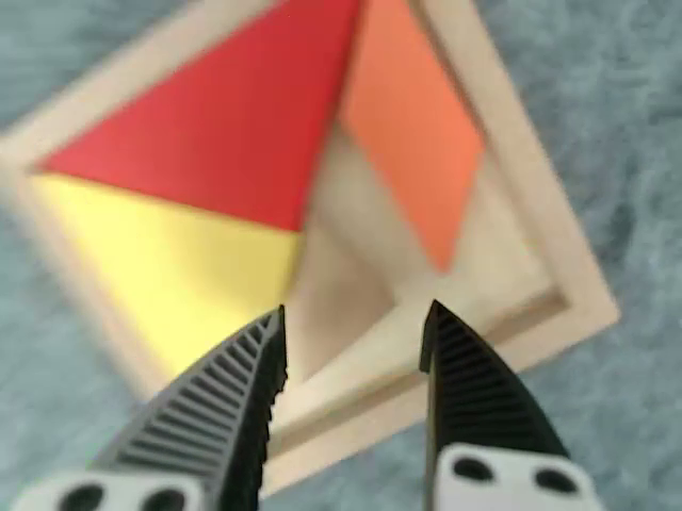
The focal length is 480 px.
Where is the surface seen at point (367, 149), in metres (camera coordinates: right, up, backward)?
(0.007, 0.028, -0.125)

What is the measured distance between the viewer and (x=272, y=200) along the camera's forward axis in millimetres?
126

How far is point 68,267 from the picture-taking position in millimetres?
135

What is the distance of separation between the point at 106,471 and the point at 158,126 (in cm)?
8.4

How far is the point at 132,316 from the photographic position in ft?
0.45

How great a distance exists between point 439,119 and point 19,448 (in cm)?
16.7

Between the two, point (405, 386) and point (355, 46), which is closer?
point (355, 46)

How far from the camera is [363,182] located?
0.429 ft

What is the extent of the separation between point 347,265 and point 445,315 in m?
0.03

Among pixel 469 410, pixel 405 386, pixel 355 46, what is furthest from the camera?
pixel 405 386

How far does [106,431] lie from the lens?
0.15 m

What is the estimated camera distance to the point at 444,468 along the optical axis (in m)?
0.07

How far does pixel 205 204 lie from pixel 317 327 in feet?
0.15

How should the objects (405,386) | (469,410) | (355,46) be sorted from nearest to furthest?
(469,410), (355,46), (405,386)

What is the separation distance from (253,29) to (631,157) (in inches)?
4.02

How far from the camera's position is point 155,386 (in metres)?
0.14

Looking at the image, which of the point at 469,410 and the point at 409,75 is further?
the point at 409,75

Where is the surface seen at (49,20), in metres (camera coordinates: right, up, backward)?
(-0.078, 0.064, -0.129)

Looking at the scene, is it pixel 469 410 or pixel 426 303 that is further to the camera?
pixel 426 303

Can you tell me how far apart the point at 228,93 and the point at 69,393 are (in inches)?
4.17

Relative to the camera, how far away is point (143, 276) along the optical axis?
0.13 m

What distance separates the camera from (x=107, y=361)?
148 millimetres

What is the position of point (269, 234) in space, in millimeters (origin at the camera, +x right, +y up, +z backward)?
(-19, 6, -128)
